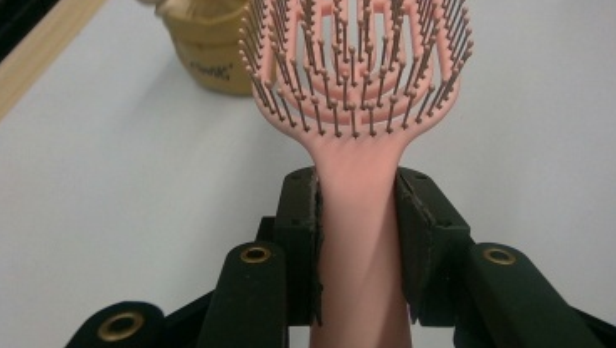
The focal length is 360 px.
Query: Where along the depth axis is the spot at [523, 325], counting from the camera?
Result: It's 0.052 metres away.
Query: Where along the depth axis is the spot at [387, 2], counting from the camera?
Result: It's 0.097 metres away.
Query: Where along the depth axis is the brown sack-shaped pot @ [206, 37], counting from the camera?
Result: It's 0.237 metres away.
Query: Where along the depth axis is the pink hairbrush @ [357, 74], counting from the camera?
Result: It's 0.094 metres away.
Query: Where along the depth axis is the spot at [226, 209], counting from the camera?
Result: It's 0.256 metres away.
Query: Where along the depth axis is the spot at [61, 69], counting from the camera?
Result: It's 0.353 metres away.
